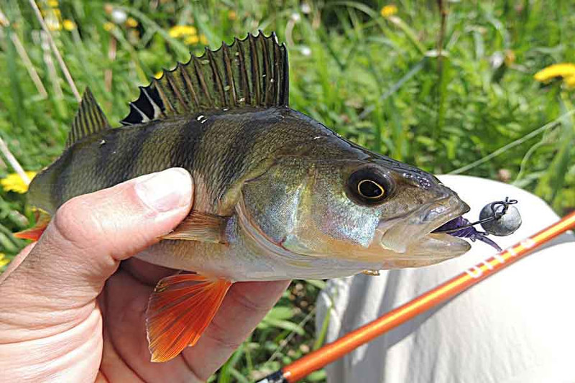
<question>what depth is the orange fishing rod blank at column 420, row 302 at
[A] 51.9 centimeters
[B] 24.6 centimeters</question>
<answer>[B]</answer>
